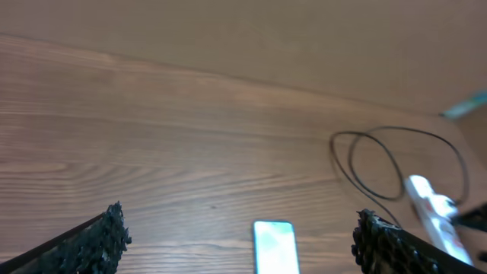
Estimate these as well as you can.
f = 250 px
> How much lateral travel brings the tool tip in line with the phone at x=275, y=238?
5.3 cm to the right
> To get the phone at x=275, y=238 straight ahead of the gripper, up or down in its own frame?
down
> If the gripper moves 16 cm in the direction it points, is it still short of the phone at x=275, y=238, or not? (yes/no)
yes
